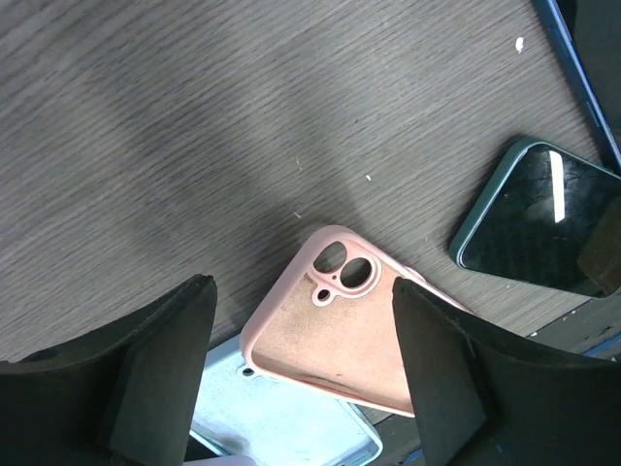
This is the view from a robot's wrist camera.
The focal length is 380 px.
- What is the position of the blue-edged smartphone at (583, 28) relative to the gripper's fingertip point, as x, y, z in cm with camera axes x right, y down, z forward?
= [11.4, -10.2, 0.4]
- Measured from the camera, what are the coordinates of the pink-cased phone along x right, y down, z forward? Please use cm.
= [0.6, 5.1, 19.4]
